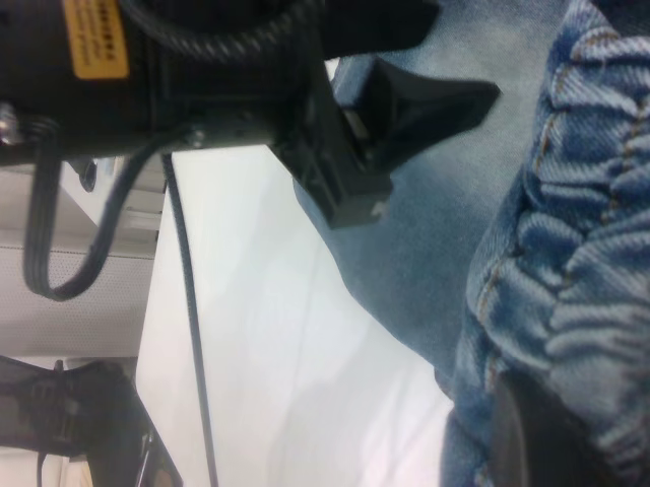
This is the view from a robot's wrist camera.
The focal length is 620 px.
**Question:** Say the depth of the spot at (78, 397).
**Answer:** 276.6 centimeters.

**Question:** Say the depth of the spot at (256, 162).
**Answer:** 63.7 centimeters.

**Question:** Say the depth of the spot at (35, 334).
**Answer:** 334.3 centimeters.

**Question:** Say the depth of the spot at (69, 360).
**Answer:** 337.8 centimeters.

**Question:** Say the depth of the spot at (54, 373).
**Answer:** 292.8 centimeters.

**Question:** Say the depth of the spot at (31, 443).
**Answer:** 272.0 centimeters.

